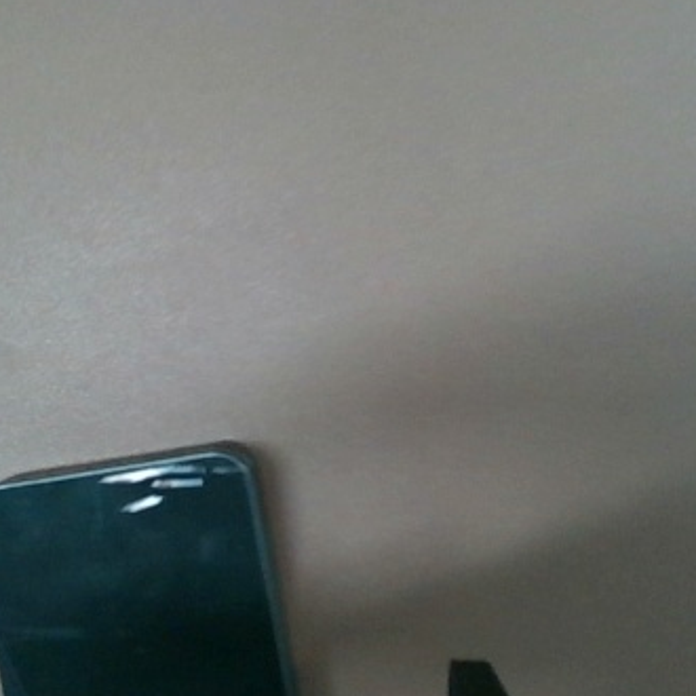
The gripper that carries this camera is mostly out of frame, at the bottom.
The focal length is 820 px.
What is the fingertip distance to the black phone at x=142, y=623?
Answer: about 4.3 cm
